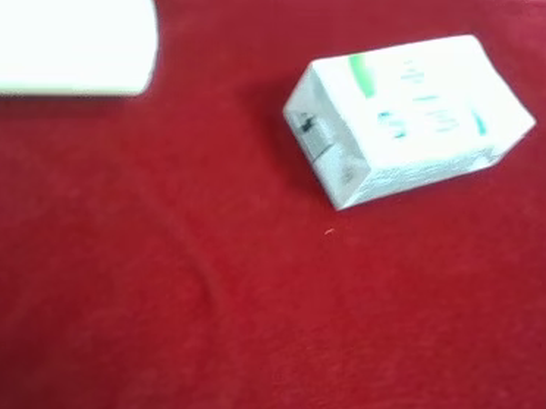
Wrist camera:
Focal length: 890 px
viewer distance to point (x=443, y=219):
47 cm.
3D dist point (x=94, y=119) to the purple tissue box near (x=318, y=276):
No purple tissue box in view.
